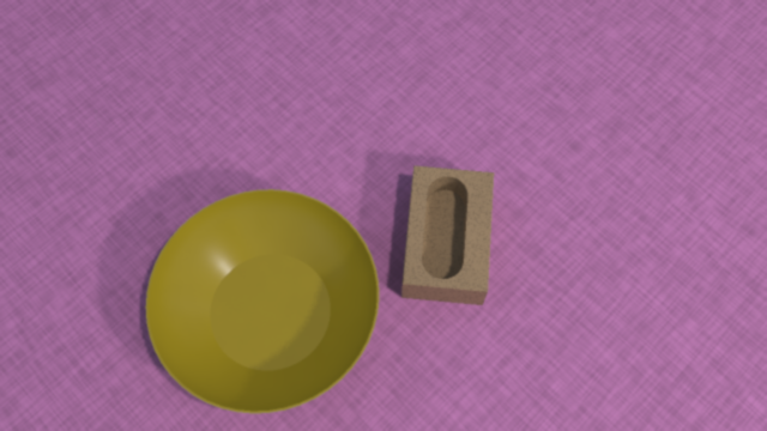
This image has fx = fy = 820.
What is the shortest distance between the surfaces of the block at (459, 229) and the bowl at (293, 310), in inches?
0.6 inches

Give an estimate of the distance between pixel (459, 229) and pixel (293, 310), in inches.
4.5 inches

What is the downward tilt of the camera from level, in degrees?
67°

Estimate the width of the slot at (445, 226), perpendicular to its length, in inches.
1.0 inches

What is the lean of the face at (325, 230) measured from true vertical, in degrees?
42°

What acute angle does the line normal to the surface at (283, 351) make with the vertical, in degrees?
0°

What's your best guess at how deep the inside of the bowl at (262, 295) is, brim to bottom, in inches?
1.3 inches

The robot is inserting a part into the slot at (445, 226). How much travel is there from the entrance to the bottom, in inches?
0.8 inches

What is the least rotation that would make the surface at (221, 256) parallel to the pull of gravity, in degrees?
48°

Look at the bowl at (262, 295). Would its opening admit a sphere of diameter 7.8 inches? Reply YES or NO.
NO

